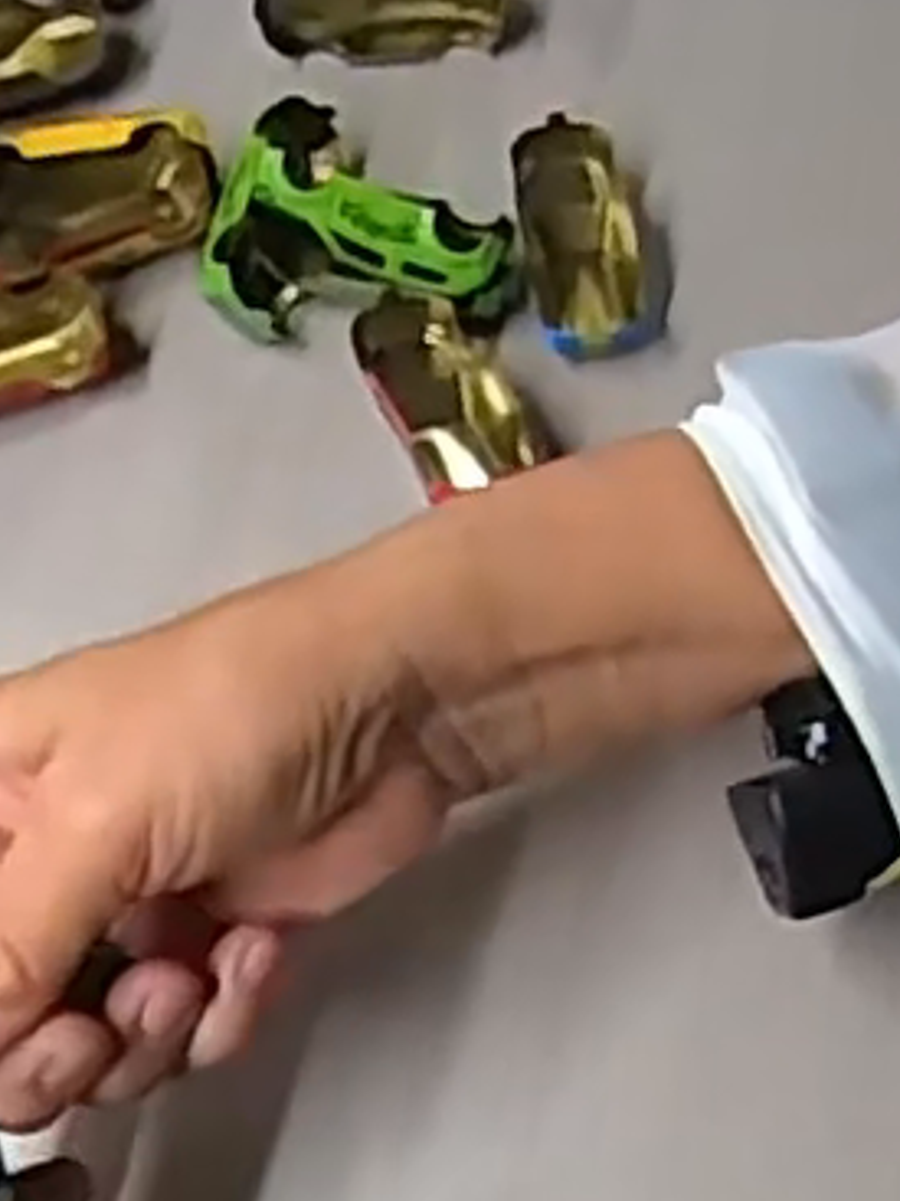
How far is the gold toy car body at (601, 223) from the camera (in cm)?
49.8
